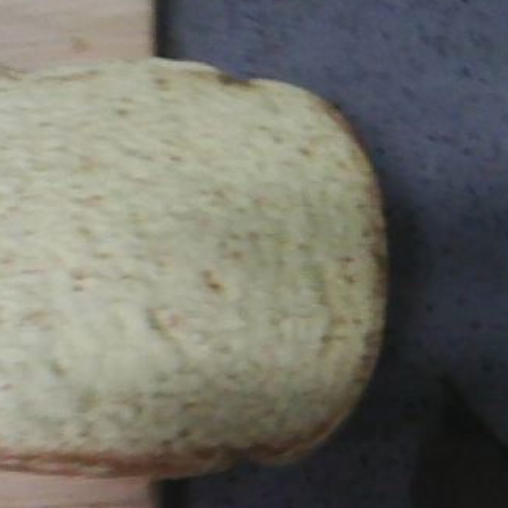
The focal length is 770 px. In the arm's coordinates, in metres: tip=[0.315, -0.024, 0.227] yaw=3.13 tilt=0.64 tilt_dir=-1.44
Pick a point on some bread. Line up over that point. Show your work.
Bread: pixel (119, 275)
Going straight down, the gripper lands at: (222, 477)
Offset right in the image ~ -0.026 m
Offset up in the image ~ 0.053 m
Image right, in the arm's axes = (cos(yaw), sin(yaw)) = (cos(3.13), sin(3.13)) = (-1.000, 0.012)
Image up, in the arm's axes = (-sin(yaw), cos(yaw)) = (-0.012, -1.000)
Move = offset right * image right + offset up * image up = -0.026 * (-1.000, 0.012) + 0.053 * (-0.012, -1.000) = (0.025, -0.053) m
Goal = tip + move = (0.315, -0.024) + (0.025, -0.053) = (0.340, -0.077) m
Distance to move = sqrt(0.025**2 + (-0.053)**2) = 0.059 m
Lined up before moving (within 0.02 m)? 0.059 >= 0.02, so no
